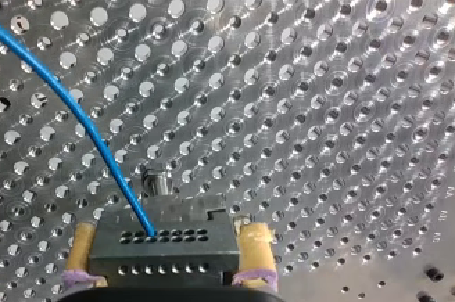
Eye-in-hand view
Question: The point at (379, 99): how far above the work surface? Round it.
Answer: Approx. 0 cm

